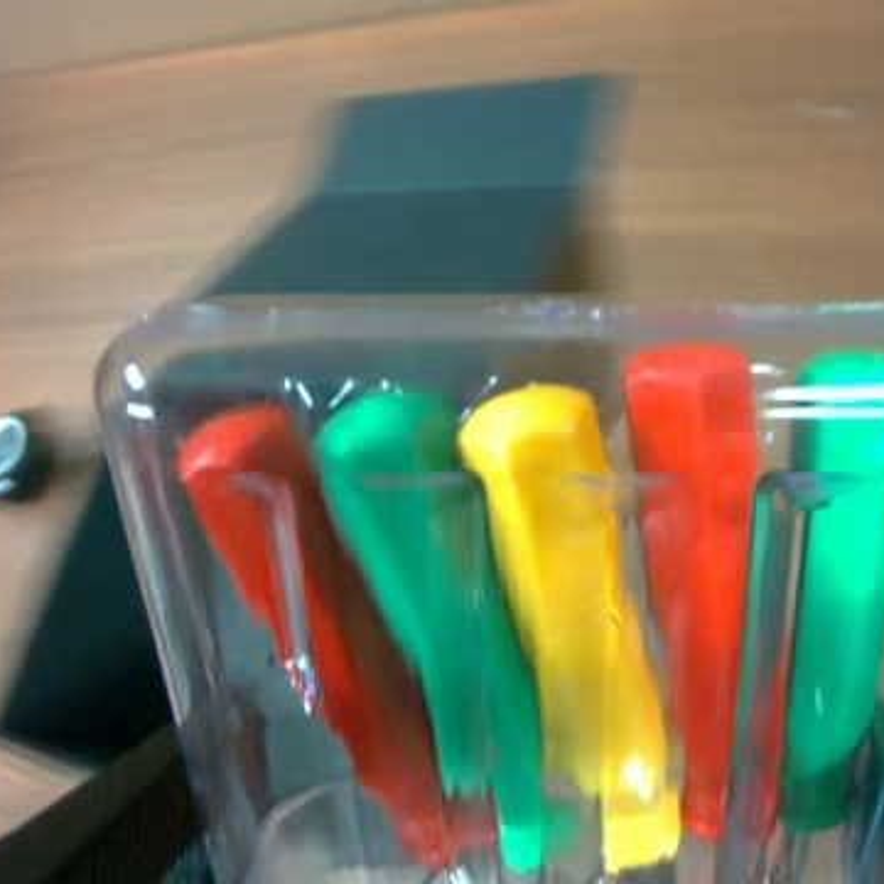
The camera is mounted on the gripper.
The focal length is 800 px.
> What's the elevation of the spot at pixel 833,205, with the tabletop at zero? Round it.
0 in
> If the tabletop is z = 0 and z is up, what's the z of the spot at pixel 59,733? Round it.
2 in
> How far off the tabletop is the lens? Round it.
14 in
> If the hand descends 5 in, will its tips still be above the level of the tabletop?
yep
